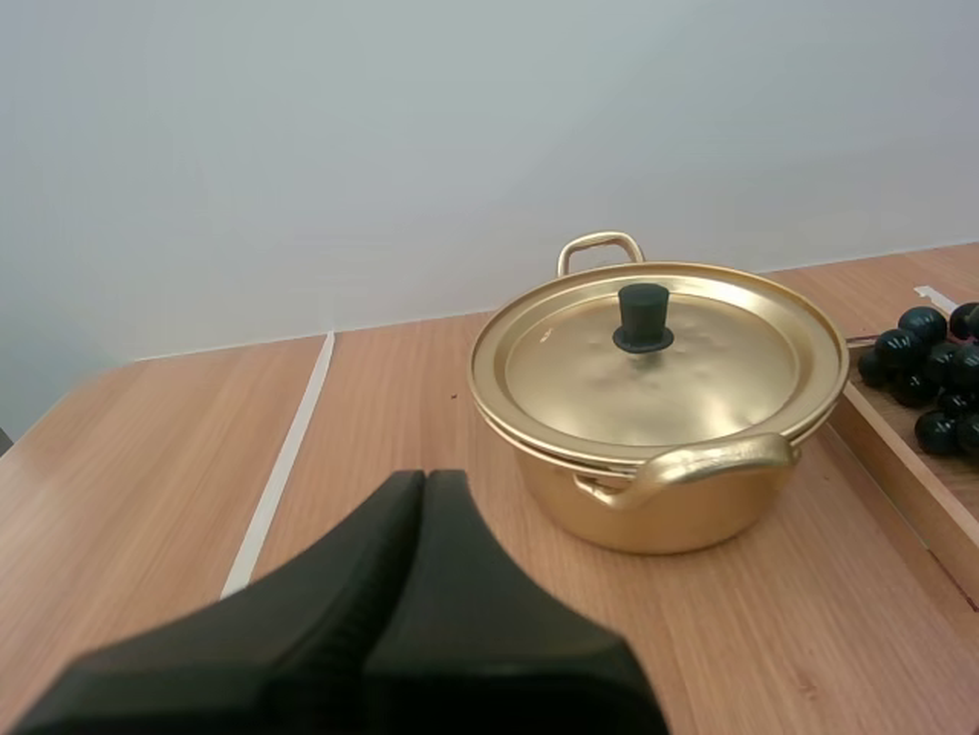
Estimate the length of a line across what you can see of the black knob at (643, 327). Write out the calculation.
Actual span ~ 3.1 cm
Edge pixels: (643, 284), (643, 352)
Span in pixels = 352 - 284 = 68 px
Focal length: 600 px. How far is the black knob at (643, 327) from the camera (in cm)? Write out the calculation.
Distance = focal length * actual span / span in pixels = 600 * 3.1 / 68 = 27.4 cm
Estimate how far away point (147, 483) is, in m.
0.37
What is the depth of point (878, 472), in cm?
28.2
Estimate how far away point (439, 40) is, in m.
0.39
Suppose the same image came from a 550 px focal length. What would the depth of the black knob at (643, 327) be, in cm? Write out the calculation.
Distance = focal length * actual span / span in pixels = 550 * 3.1 / 68 = 25.1 cm
